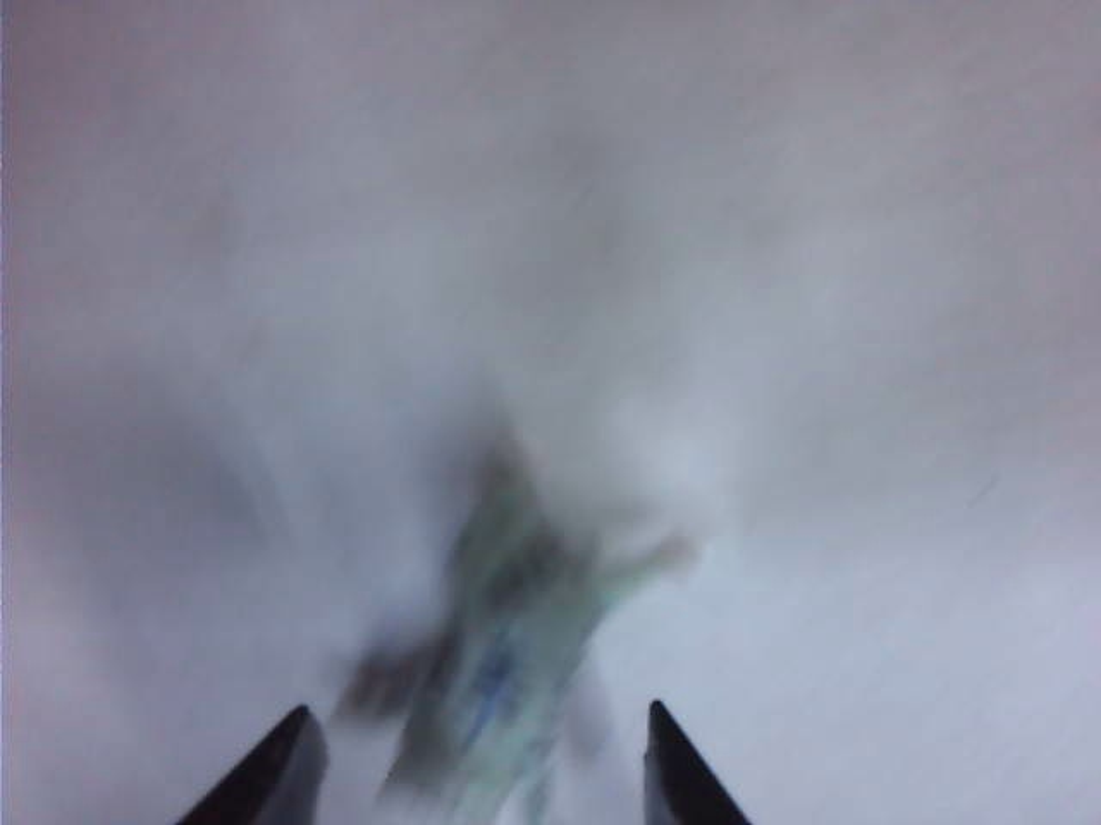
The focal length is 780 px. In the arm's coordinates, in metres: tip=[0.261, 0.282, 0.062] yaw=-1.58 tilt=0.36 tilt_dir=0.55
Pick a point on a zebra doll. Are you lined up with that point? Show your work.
Zebra doll: at (518, 638)
Where the gripper would land: (548, 589)
Offset right in the picture ≈ -0.005 m
Offset up in the picture ≈ -0.010 m
Picture right, in the arm's axes = (cos(yaw), sin(yaw)) = (cos(-1.58), sin(-1.58)) = (-0.009, -1.000)
Picture up, in the arm's axes = (-sin(yaw), cos(yaw)) = (1.000, -0.009)
Move = offset right * picture right + offset up * picture up = -0.005 * (-0.009, -1.000) + (-0.010) * (1.000, -0.009) = (-0.010, 0.005) m
New position = tip + move = (0.261, 0.282) + (-0.010, 0.005) = (0.251, 0.287) m
Distance to move = sqrt((-0.010)^2 + 0.005^2) = 0.011 m
Lined up (within 0.02 m)? 0.011 < 0.02, so yes
